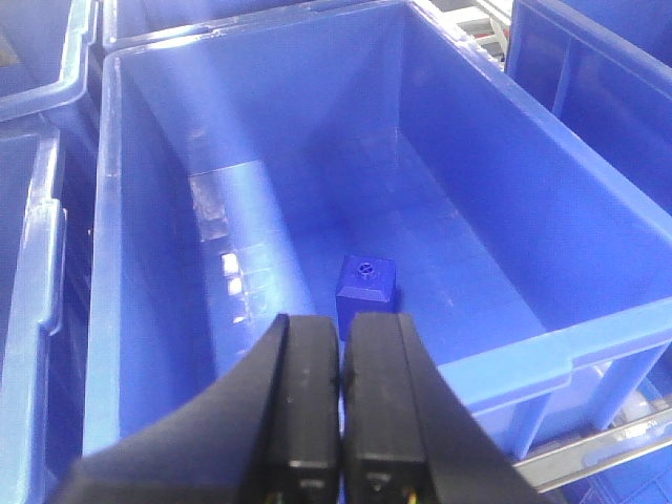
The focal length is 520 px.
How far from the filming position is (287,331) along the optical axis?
11.3 centimetres

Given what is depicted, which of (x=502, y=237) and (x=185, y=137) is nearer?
(x=502, y=237)

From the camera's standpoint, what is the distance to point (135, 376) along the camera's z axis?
295mm

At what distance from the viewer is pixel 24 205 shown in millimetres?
488

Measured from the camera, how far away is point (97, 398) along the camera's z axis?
0.261 meters

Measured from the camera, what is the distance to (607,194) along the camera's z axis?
0.341 m

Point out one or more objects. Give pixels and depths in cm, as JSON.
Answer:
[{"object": "large blue bin", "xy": [159, 137], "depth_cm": 59.3}]

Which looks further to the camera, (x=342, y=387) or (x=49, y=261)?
(x=49, y=261)

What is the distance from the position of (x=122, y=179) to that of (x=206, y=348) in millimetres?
166

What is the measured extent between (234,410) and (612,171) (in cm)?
34.8

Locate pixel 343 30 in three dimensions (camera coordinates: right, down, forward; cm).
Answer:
(2.3, -22.5, 59.2)

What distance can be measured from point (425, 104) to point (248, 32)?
0.695ft

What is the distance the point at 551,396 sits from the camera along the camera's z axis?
29.4 centimetres

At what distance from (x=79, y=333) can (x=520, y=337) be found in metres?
0.352

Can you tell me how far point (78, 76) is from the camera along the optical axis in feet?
1.559

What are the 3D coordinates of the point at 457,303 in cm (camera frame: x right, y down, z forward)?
(12.3, 6.9, 47.9)

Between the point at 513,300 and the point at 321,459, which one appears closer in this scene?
the point at 321,459

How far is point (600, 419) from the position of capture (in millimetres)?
364
